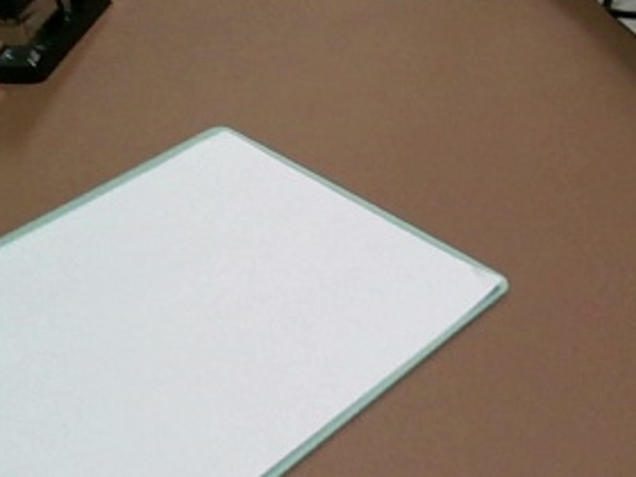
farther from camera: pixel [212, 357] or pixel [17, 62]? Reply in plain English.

Pixel [17, 62] is further away.

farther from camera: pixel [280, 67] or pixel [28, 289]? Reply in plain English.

Pixel [280, 67] is further away.

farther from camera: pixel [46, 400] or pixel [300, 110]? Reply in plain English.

Pixel [300, 110] is further away.

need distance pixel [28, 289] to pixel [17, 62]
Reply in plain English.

~228 millimeters

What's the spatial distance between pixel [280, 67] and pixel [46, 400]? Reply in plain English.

Close to 303 millimeters.

